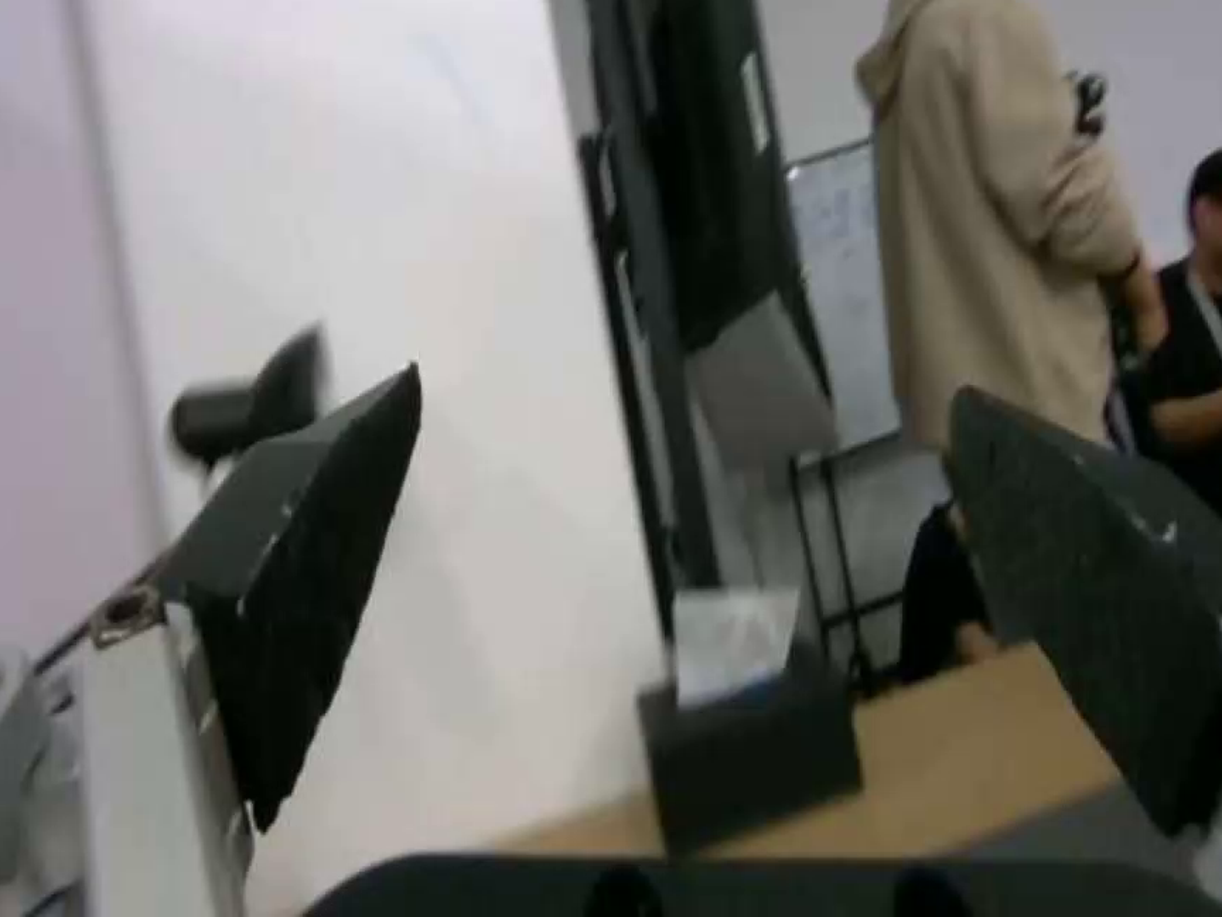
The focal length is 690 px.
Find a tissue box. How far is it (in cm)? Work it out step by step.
Position in the image: (741, 763)
Edge pixels: (652, 776), (850, 715)
Span in the image = sqrt((850 - 652)**2 + (776 - 715)**2) = 207 px
True span ~ 18.9 cm
Distance = focal length * true span / span in the image = 690 * 18.9 / 207 = 63.0 cm
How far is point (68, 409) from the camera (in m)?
0.745
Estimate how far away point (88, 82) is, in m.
0.792
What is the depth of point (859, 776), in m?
0.632
